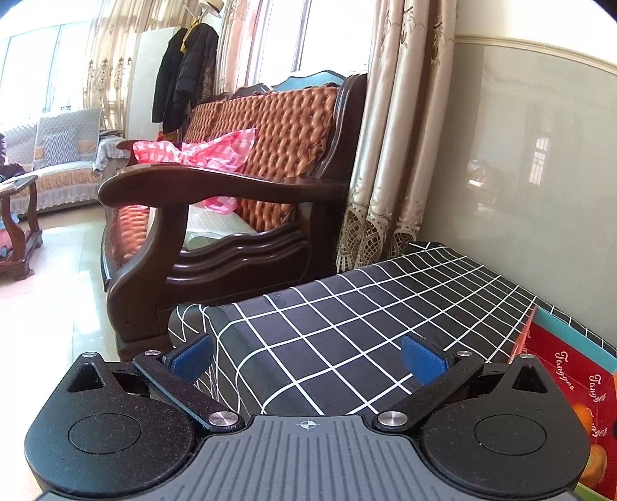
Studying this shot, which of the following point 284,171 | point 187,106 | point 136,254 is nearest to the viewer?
point 136,254

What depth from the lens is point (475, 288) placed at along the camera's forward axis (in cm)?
43.6

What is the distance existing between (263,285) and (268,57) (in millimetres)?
1382

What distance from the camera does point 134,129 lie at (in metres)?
2.239

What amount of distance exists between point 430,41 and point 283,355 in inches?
27.18

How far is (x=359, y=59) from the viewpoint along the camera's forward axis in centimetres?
85.3

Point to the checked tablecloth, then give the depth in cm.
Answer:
(347,328), 29.8 cm

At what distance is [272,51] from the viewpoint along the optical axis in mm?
1273

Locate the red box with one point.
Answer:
(567, 370)

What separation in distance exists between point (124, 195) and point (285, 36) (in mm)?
1349

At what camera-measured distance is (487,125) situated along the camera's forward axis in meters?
0.503

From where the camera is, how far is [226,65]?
143.7 cm

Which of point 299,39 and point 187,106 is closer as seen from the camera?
point 299,39

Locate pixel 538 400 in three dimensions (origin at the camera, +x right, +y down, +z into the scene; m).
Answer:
(0.065, 0.038, 0.055)

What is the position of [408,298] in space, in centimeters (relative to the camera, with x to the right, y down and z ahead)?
(13.6, 4.3, 37.3)

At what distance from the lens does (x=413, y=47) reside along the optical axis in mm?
456

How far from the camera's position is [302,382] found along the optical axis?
0.223 metres

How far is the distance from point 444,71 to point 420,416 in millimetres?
683

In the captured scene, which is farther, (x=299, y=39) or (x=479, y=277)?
(x=299, y=39)
